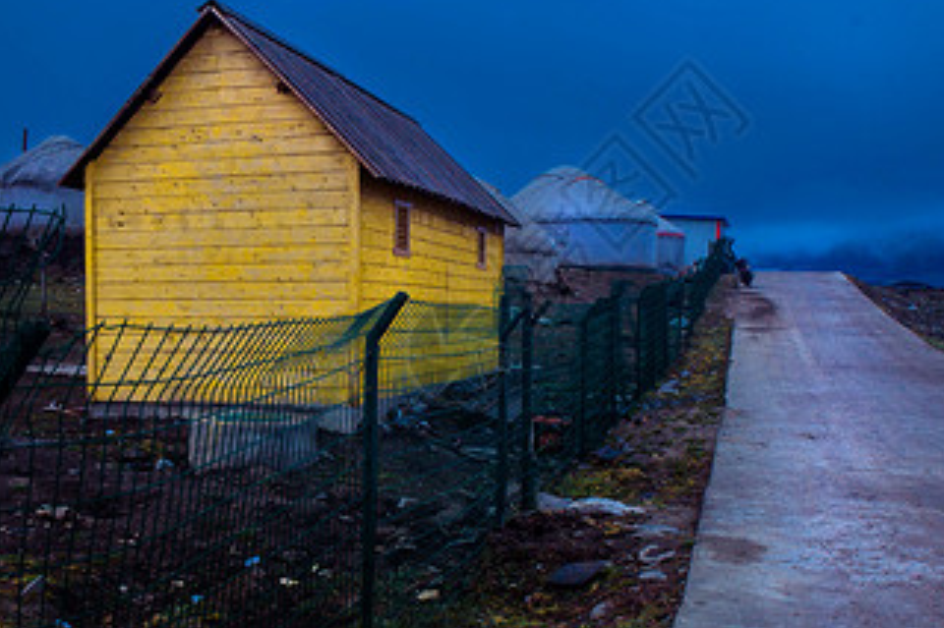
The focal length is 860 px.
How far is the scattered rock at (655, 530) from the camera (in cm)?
614.5
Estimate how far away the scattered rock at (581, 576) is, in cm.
514.1
